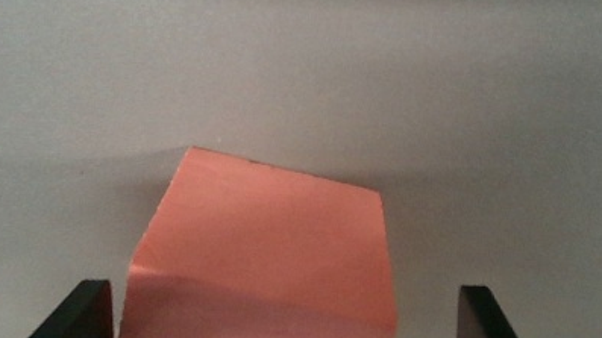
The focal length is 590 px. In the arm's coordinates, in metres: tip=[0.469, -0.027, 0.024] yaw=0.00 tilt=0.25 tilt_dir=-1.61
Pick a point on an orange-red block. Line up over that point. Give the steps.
Orange-red block: pixel (260, 328)
Spot straight below the gripper: (286, 314)
Offset right in the image ≈ -0.003 m
Offset up in the image ≈ 0.021 m (measured in the arm's xy plane; from this camera angle, the point appears below the landing spot)
Image right, in the arm's axes = (cos(yaw), sin(yaw)) = (cos(0.00), sin(0.00)) = (1.000, 0.000)
Image up, in the arm's axes = (-sin(yaw), cos(yaw)) = (0.000, 1.000)
Move = offset right * image right + offset up * image up = -0.003 * (1.000, 0.000) + 0.021 * (0.000, 1.000) = (-0.003, 0.021) m
Goal = tip + move = (0.469, -0.027) + (-0.003, 0.021) = (0.466, -0.006) m
Distance to move = sqrt((-0.003)^2 + 0.021^2) = 0.021 m
Lined up before moving (within 0.02 m)? 0.021 >= 0.02, so no
